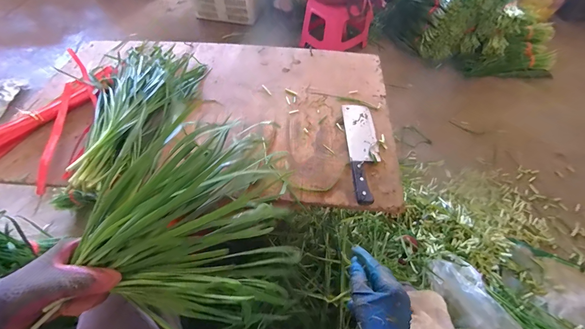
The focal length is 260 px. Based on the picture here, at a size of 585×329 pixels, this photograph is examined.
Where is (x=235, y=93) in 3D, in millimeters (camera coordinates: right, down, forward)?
(-148, -184, 667)

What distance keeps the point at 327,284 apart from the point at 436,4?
5.090 ft

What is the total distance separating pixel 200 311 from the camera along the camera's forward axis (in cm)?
33.4

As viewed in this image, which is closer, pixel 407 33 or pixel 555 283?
pixel 555 283

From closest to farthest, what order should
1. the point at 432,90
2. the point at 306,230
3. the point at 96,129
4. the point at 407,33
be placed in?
the point at 96,129 < the point at 306,230 < the point at 432,90 < the point at 407,33

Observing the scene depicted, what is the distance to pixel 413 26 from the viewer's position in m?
1.553

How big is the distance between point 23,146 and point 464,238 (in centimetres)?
126.9

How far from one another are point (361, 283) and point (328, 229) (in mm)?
325

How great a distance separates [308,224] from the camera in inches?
27.59

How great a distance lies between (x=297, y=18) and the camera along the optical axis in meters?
1.711

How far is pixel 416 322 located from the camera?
41.0 cm

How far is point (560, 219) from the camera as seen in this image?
96.5 centimetres

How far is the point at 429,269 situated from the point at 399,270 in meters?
0.154

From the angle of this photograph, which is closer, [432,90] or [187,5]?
[432,90]

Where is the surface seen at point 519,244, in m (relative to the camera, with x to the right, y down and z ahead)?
(0.753, 0.266, 0.855)

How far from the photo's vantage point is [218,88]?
26.41 inches

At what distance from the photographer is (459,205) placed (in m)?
0.958

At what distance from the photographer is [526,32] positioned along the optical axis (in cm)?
148.5

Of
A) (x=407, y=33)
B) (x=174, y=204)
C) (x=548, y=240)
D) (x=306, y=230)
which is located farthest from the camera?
(x=407, y=33)

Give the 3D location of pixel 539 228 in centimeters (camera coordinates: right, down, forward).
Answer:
(89.2, 23.1, 93.2)

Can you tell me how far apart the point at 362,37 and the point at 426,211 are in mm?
1035

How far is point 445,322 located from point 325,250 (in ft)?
0.872

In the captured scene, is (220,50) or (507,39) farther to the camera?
(507,39)
